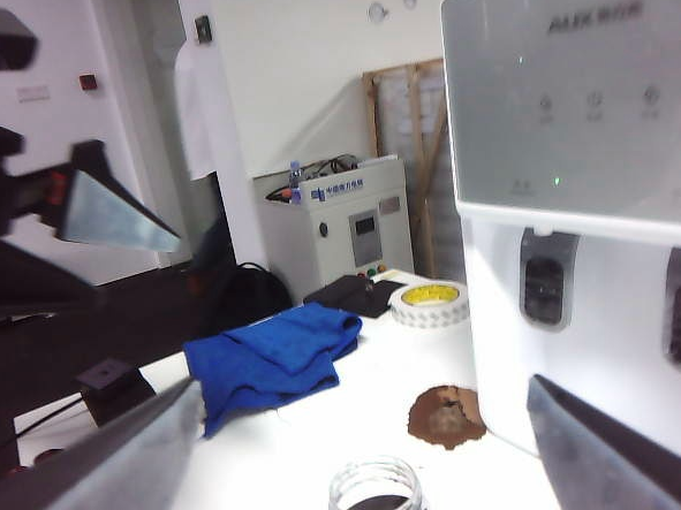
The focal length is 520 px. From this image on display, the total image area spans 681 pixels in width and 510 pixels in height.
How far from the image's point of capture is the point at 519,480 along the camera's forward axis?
0.411m

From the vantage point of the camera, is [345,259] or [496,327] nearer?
[496,327]

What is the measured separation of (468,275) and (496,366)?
87mm

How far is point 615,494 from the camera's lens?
7.4 centimetres

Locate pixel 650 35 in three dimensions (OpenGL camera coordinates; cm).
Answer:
(15.7, 11.1, -26.2)

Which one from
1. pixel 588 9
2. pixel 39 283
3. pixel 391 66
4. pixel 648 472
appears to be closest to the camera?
pixel 648 472

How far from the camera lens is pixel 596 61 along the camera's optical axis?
0.940 feet

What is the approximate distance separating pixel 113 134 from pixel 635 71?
11.834 ft

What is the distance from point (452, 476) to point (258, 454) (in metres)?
0.185

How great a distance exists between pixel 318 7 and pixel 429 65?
20.71 inches

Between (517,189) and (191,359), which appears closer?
(517,189)

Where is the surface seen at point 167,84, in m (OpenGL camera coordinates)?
(-1.133, 1.120, -3.476)

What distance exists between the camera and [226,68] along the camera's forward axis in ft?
6.466

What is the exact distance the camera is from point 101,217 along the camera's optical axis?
0.922 ft

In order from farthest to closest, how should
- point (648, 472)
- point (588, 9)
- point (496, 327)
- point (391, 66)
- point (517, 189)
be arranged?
point (391, 66), point (496, 327), point (517, 189), point (588, 9), point (648, 472)

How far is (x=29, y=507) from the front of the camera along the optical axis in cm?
6.6

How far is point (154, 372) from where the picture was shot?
71.1cm

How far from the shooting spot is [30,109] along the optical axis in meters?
3.233

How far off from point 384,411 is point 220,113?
5.970 ft

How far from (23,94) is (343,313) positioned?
3.332m

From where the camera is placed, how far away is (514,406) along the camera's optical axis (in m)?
0.458

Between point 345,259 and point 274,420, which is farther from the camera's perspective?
point 345,259

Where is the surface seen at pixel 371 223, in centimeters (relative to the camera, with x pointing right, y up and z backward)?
(11.8, 11.8, -198.6)
